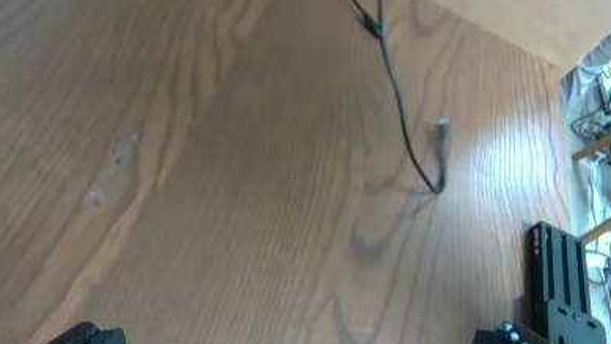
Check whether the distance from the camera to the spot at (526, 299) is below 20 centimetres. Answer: No.
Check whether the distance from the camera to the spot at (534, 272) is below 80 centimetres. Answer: Yes.
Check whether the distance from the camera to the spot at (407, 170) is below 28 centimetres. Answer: No.
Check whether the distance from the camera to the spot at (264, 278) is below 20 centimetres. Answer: No.
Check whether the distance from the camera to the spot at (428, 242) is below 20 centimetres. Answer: No.
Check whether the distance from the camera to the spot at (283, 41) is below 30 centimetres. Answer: No.
